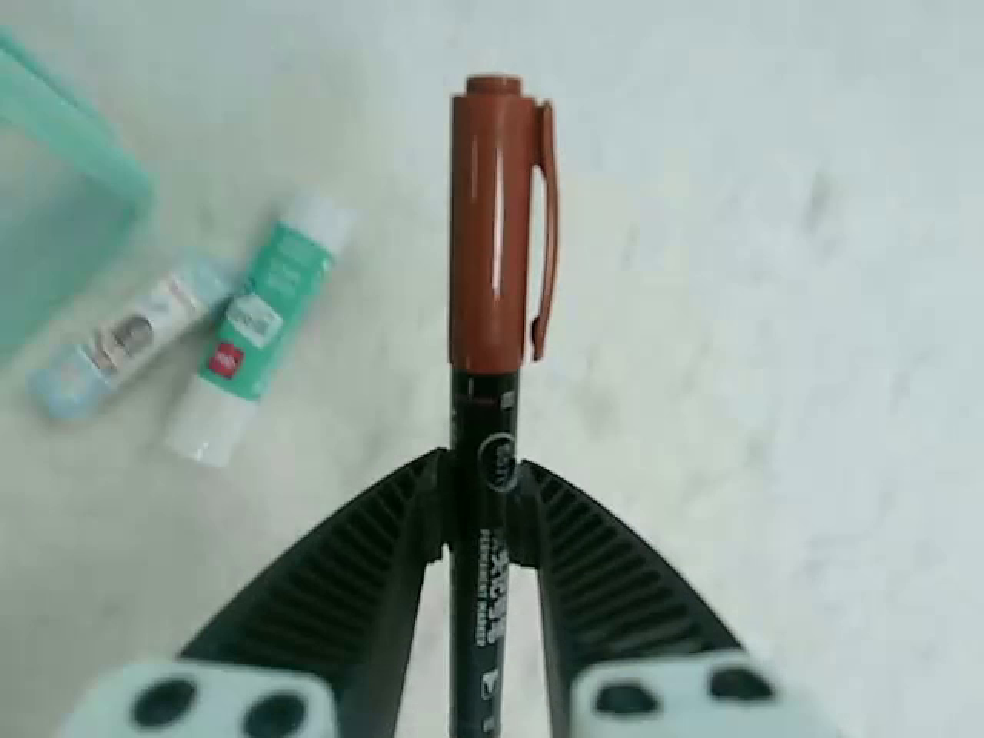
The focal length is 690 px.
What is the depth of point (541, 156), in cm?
11.1
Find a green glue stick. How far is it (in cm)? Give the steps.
Pixel: (265, 315)
Opposite edges: (188, 457), (328, 200)
Apparent span = √((328 − 188)² + (457 − 200)²) = 293 px
True span ≈ 8.5 cm
Distance = focal length × true span / apparent span = 690 × 8.5 / 293 = 20.0 cm
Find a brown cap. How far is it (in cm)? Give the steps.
Pixel: (500, 129)
Opposite edges: (502, 373), (506, 78)
Apparent span = √((506 − 502)² + (373 − 78)²) = 295 px
True span ≈ 4.6 cm
Distance = focal length × true span / apparent span = 690 × 4.6 / 295 = 10.8 cm
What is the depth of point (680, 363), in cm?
22.4
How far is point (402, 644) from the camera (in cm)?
10.4
